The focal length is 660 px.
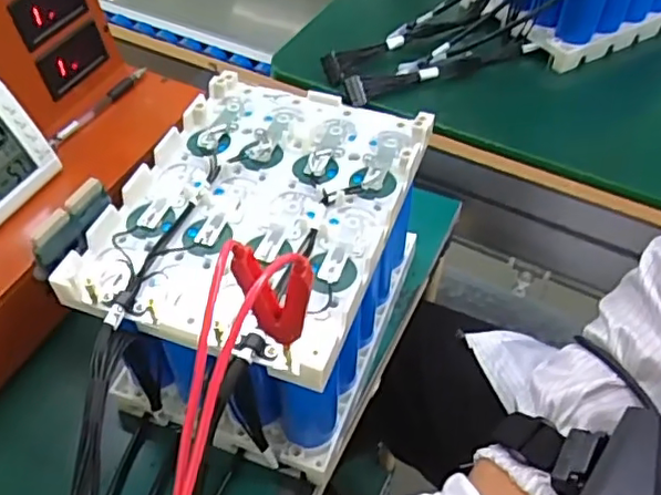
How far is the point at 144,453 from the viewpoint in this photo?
1.614 feet

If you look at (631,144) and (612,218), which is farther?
(631,144)

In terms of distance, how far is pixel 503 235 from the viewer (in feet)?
2.370

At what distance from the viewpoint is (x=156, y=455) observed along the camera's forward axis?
49.5cm

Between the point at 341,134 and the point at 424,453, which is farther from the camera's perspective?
the point at 424,453

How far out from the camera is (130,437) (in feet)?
1.616

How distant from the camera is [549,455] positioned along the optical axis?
342 millimetres

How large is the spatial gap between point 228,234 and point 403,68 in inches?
15.11

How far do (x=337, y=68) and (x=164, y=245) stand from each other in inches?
14.93

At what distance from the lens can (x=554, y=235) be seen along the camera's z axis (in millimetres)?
682

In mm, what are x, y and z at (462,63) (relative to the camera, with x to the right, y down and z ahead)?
(149, -208, 757)

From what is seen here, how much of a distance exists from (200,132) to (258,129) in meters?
0.044

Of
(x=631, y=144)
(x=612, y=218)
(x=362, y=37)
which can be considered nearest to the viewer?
(x=612, y=218)

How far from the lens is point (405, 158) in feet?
1.504

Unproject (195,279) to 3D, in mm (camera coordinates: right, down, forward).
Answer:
(-84, 20, 404)

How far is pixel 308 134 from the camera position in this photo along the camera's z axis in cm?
49.7

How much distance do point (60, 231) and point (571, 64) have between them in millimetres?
575

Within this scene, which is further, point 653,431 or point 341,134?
point 341,134

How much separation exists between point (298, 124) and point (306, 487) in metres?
0.269

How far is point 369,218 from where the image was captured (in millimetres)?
436

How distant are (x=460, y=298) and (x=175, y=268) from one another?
720 millimetres

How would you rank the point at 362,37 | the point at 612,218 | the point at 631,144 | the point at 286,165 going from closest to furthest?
the point at 286,165
the point at 612,218
the point at 631,144
the point at 362,37

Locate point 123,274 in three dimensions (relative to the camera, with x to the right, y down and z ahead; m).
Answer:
(-0.128, 0.016, 0.402)
